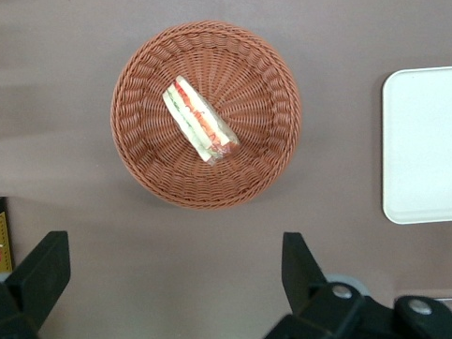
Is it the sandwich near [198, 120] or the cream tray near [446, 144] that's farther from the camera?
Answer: the cream tray
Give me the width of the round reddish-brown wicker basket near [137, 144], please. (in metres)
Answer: about 0.292 metres
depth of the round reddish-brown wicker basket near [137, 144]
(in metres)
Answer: about 0.596 metres
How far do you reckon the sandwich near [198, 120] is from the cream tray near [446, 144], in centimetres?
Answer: about 43.1 centimetres
